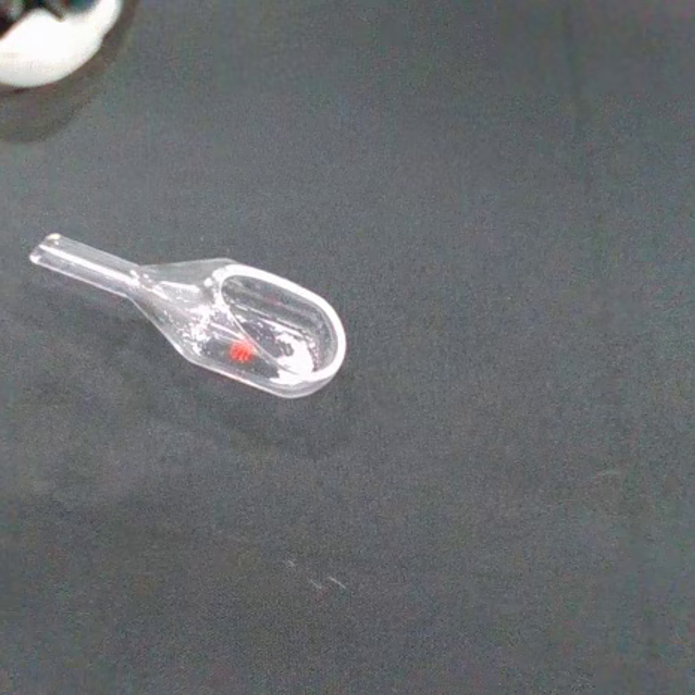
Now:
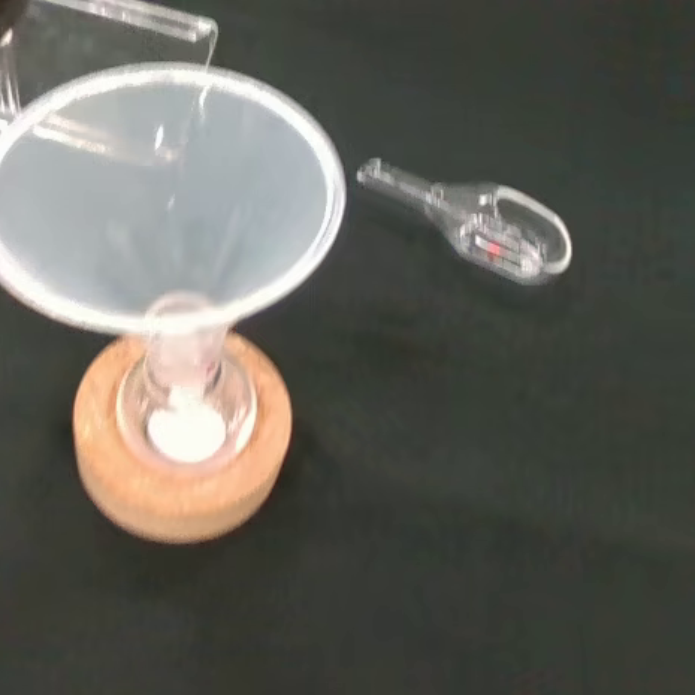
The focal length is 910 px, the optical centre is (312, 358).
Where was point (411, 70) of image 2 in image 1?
[139, 103]
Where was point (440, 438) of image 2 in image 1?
[132, 674]
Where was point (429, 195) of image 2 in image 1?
[131, 280]
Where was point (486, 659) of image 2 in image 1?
out of view
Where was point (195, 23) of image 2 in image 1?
out of view
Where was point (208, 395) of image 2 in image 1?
out of view
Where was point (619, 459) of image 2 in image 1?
[423, 668]
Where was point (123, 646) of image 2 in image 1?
out of view
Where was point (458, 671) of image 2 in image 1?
out of view
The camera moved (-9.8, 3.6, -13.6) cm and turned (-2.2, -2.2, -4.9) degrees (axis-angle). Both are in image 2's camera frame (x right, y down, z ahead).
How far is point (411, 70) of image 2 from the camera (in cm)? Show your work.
Match in image 1: (139, 103)
Lens distortion: small
Without the rotation = (139, 103) rotated by (2.2, 2.2, 4.9) degrees = (197, 54)
Shift in x = 197 - 411 = -214 px
Pixels from centre = 197 - 312 = -115 px
Depth = (focal length × move right - pixels from centre × move ahead) / shift = (910 × (-9.8) - (-115) × (-13.6)) / (-214) = (-8918 - 1564) / (-214) = -10482 / (-214) = 49.0 cm
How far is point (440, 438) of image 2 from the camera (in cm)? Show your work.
Match in image 1: (132, 674)
Lens distortion: small
Without the rotation = (132, 674) rotated by (2.2, 2.2, 4.9) degrees = (146, 619)
Shift in x = 146 - 440 = -294 px
Pixels from centre = 146 - 312 = -166 px
Depth = (focal length × move right - pixels from centre × move ahead) / shift = (910 × (-9.8) - (-166) × (-13.6)) / (-294) = (-8918 - 2257.6) / (-294) = -11175.6 / (-294) = 38.0 cm
